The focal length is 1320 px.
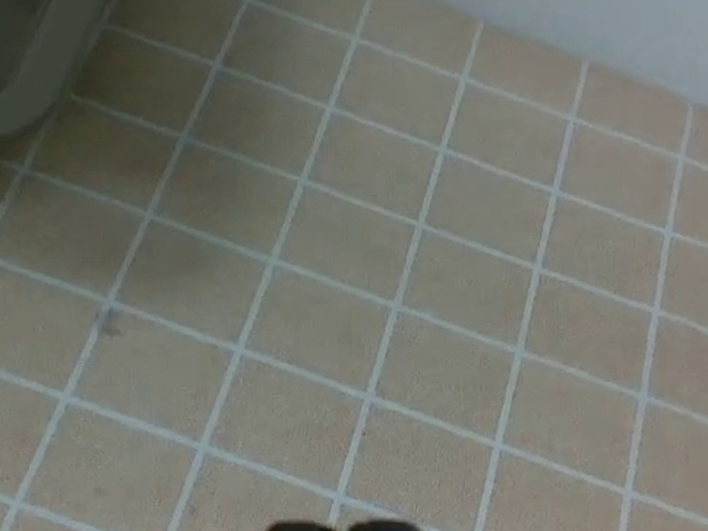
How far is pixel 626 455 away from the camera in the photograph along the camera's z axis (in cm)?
46.9

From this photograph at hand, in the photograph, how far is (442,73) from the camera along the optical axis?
0.546m

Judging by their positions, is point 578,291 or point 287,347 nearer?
point 287,347

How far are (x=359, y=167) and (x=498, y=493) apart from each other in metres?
0.137

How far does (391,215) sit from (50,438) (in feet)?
0.512

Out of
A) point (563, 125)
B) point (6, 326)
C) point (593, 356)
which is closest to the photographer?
point (6, 326)

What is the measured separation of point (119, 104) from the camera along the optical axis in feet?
1.626

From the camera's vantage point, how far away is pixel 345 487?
17.10 inches

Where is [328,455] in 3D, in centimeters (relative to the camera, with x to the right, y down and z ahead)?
(-0.9, 6.3, 43.9)

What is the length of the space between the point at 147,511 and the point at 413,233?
15.1 centimetres

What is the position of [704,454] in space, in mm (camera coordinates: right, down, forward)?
(124, 67, 478)

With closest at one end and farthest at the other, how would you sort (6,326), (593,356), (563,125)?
(6,326) < (593,356) < (563,125)

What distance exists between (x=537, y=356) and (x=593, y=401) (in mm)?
25

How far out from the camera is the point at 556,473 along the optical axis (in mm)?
458

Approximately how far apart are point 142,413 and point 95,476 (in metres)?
0.027

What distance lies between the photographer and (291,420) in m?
0.443

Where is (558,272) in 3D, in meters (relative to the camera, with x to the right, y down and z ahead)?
(0.077, 0.003, 0.506)

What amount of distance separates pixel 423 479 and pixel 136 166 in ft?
0.505

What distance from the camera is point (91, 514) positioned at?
0.407 m

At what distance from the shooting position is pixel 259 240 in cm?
47.8

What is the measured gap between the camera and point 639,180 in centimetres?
54.2

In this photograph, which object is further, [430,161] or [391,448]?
[430,161]
